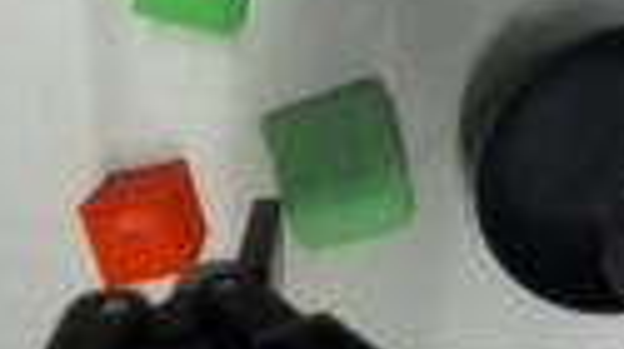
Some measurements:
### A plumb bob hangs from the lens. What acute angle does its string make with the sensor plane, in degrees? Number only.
69

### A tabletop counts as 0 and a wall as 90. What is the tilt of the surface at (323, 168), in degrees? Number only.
39

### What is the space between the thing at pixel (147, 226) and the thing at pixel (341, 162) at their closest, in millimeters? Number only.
54

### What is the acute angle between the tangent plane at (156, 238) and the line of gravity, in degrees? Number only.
89

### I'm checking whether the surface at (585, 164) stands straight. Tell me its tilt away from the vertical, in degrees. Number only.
89

